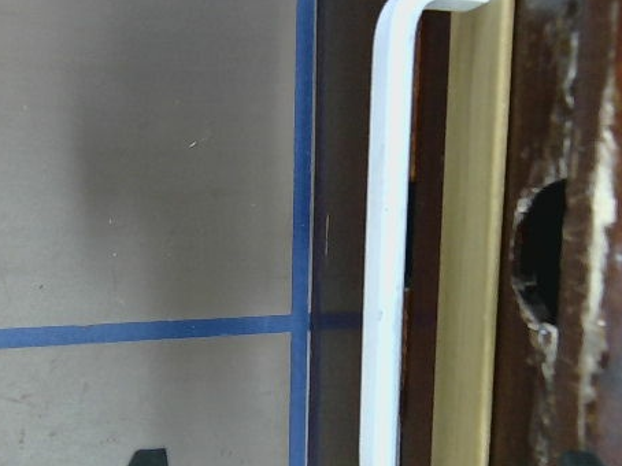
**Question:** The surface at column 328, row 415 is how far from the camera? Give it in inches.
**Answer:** Roughly 13.0 inches from the viewpoint.

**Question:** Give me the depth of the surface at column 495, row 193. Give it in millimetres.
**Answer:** That's 182 millimetres.

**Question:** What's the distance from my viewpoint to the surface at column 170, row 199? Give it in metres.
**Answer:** About 0.331 metres from the camera.

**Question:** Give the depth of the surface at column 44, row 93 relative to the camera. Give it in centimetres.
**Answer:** Approximately 31.0 centimetres.

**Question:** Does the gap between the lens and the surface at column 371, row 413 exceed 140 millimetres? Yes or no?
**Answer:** Yes.

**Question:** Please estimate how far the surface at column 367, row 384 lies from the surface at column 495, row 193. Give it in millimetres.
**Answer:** They're about 68 millimetres apart.

